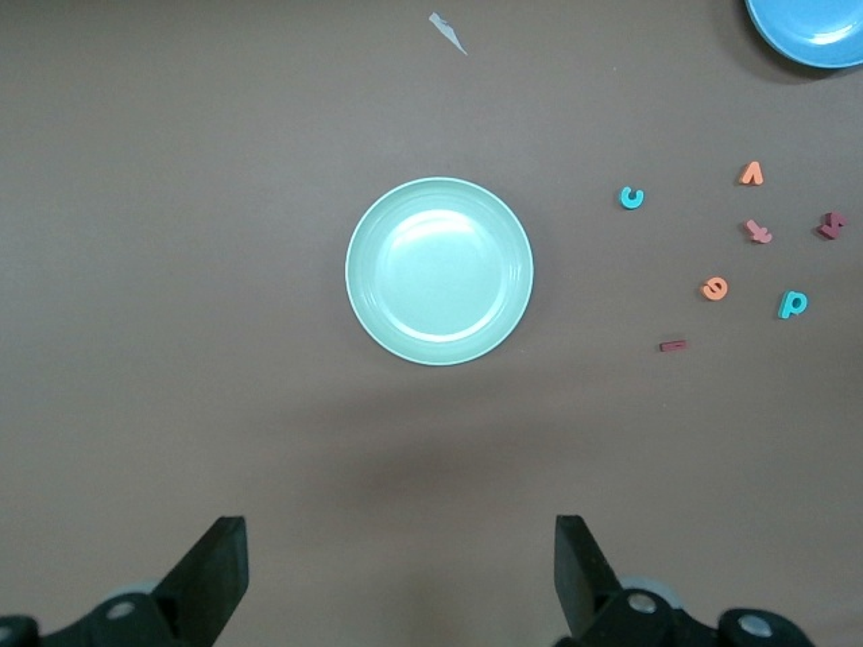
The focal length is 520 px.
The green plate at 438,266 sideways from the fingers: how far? Right: 0.5 in
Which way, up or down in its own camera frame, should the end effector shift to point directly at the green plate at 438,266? Up
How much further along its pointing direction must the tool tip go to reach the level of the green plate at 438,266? 16.2 in
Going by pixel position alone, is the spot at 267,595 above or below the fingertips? Below
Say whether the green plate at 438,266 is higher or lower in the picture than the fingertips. Higher
